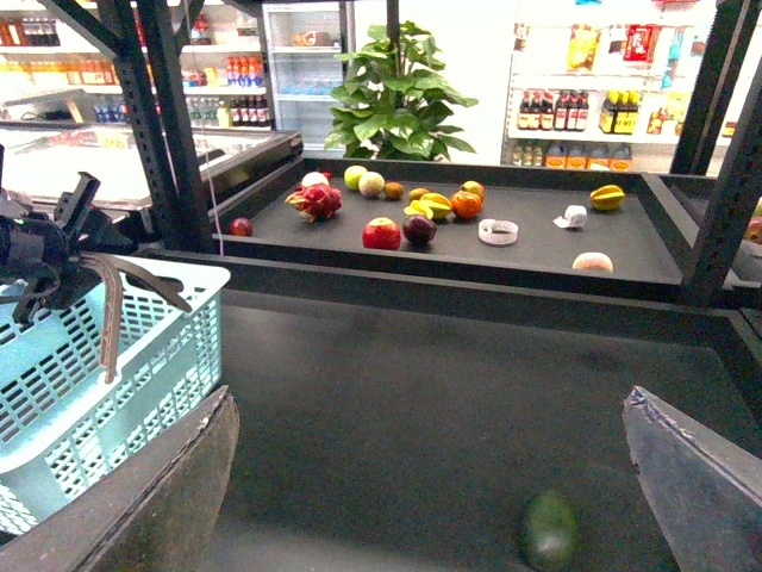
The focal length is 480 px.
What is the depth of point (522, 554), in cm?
52.3
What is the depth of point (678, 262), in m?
1.073
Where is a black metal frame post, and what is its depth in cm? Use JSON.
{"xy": [703, 128], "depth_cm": 161.9}
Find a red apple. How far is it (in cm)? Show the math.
Location: (382, 232)
Endpoints: (362, 233), (400, 233)
Apparent size = 400 − 362 = 38 px
Actual size ≈ 9.2 cm
Depth = focal length × actual size ÷ apparent size = 480 × 9.2 ÷ 38 = 116.2 cm
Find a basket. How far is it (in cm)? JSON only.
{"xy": [69, 426], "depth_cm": 42.0}
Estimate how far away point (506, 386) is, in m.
0.756
